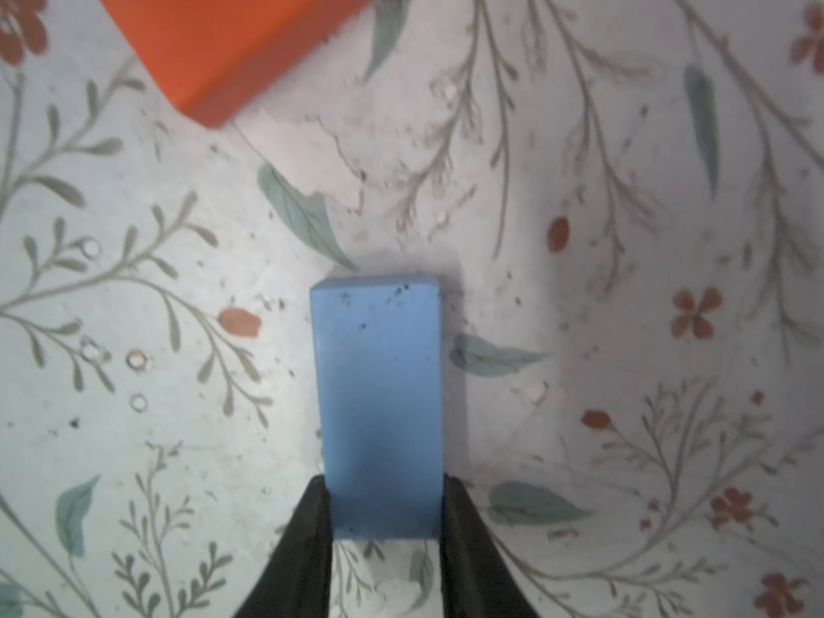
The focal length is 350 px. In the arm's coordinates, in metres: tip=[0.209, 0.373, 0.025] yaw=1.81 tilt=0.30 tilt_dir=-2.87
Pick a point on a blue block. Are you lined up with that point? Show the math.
Blue block: at (375, 316)
Spot straight below the gripper: (383, 498)
Offset right in the image ≈ -0.001 m
Offset up in the image ≈ 0.049 m
Image right, in the arm's axes = (cos(yaw), sin(yaw)) = (cos(1.81), sin(1.81)) = (-0.237, 0.972)
Image up, in the arm's axes = (-sin(yaw), cos(yaw)) = (-0.972, -0.237)
Move = offset right × image right + offset up × image up = -0.001 × (-0.237, 0.972) + 0.049 × (-0.972, -0.237) = (-0.047, -0.013) m
Target = tip + move = (0.209, 0.373) + (-0.047, -0.013) = (0.162, 0.360) m
Length of the move = √((-0.047)² + (-0.013)²) = 0.049 m
Lined up (within 0.02 m)? 0.049 ≥ 0.02, so no
